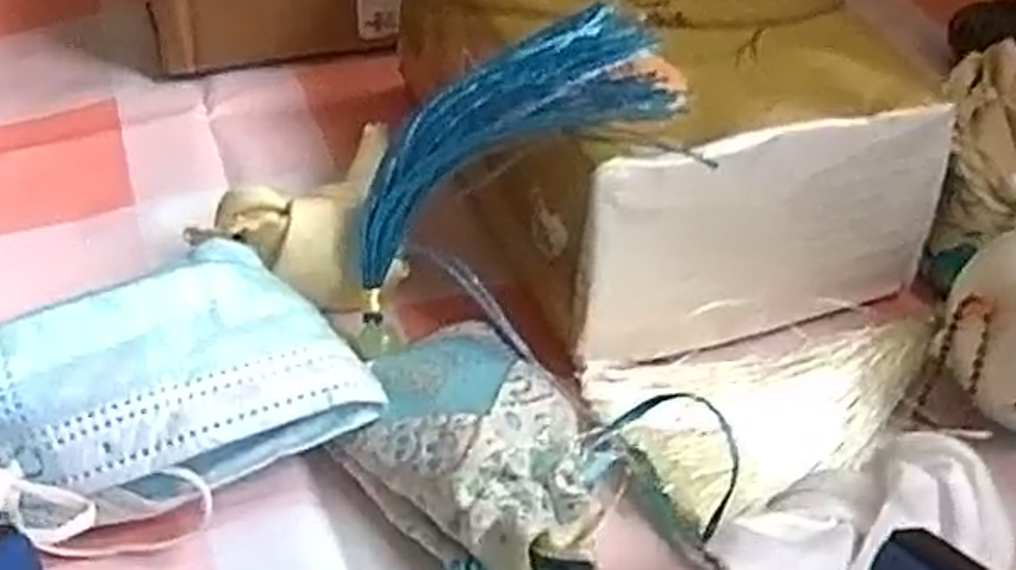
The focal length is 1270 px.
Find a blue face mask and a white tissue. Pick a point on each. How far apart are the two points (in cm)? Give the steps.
Blue face mask: at (136, 397), depth: about 24.3 cm
White tissue: at (796, 557), depth: about 20.4 cm
Gap across the image: about 12.2 cm
Depth gap = 24.3 - 20.4 = 3.9 cm
Total distance = sqrt(gap across the image^2 + depth gap^2) = sqrt(12.2^2 + 3.9^2) = 12.8 cm
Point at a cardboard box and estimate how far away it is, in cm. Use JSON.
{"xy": [787, 197], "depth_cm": 27.8}
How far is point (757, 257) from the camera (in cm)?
28.6
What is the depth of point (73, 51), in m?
0.41
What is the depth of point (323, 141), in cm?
36.8
